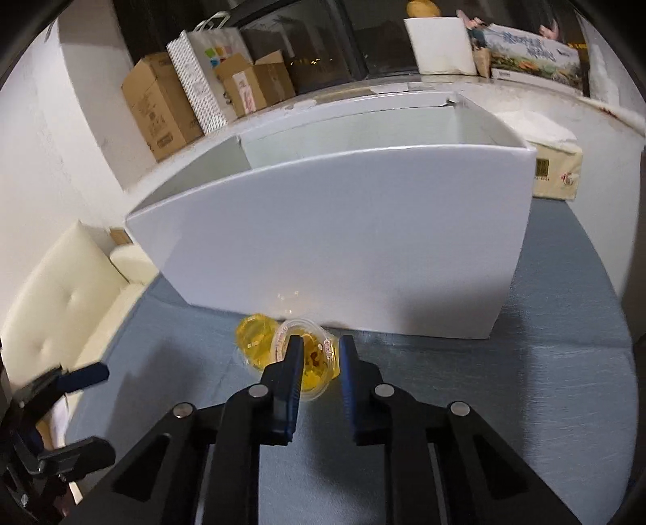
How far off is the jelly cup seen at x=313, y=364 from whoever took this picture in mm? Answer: 128 mm
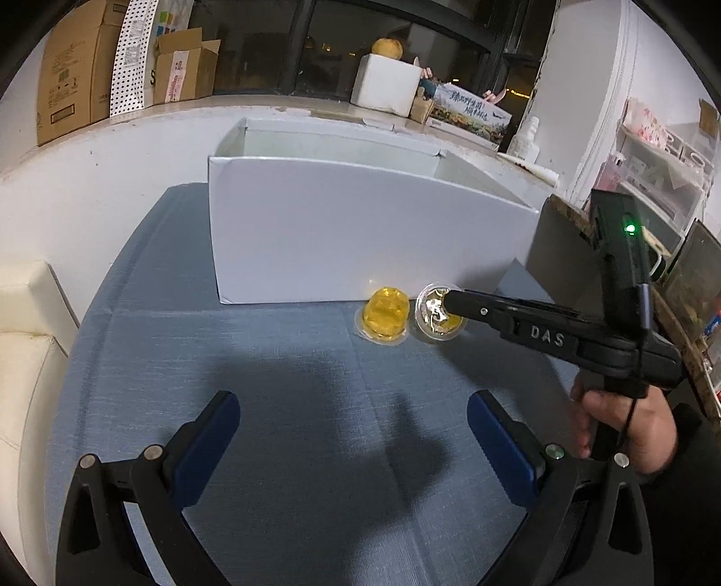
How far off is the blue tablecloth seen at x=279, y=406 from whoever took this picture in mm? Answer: 162 mm
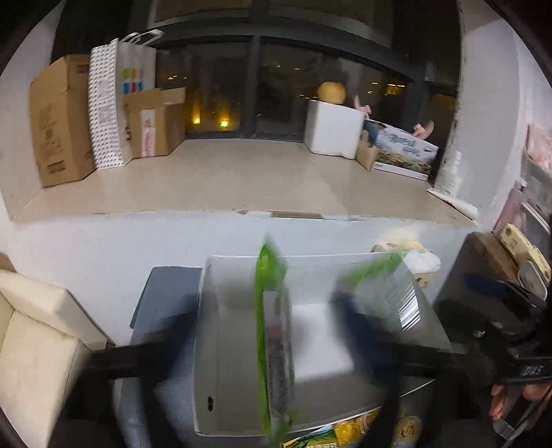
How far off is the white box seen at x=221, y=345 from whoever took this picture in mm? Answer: 274 mm
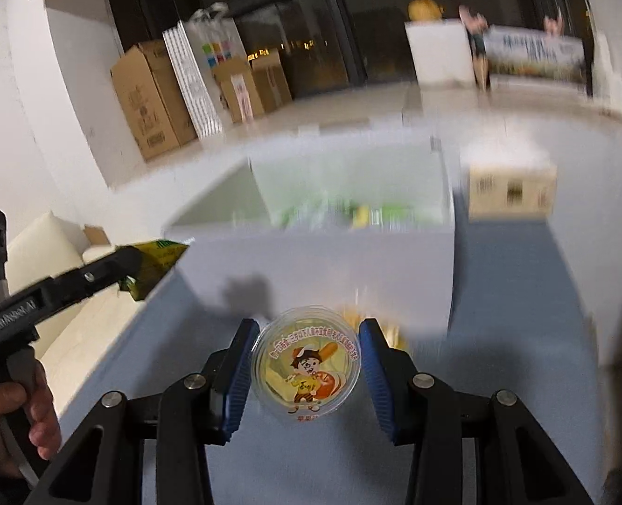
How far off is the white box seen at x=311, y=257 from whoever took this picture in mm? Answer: 219 mm
